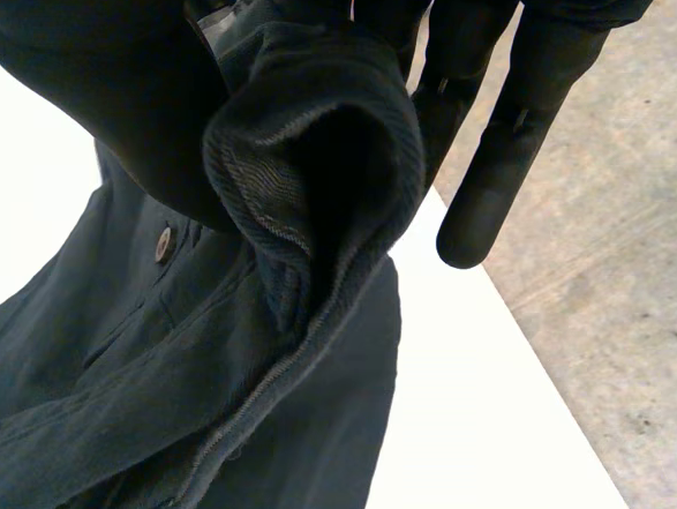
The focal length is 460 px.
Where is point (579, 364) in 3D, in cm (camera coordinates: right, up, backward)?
(33.9, -15.4, -64.6)

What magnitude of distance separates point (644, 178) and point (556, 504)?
0.429 metres

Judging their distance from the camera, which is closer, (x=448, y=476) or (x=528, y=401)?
(x=448, y=476)

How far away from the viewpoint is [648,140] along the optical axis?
0.616 metres

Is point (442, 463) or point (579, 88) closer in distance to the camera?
point (442, 463)

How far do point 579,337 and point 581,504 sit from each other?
224 mm

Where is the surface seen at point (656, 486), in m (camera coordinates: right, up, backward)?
(0.393, -0.287, -0.570)

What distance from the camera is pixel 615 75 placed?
0.652 meters

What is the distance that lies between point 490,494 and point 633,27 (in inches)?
25.39

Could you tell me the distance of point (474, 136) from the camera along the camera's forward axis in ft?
2.622

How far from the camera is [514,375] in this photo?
594 mm

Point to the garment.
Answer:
(307,177)

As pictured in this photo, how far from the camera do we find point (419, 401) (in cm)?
42.7

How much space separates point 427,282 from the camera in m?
0.585

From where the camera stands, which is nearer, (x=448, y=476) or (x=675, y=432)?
(x=448, y=476)

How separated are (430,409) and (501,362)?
0.199 meters

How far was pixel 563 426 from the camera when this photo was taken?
60.3 centimetres

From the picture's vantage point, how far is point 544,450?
1.734 feet
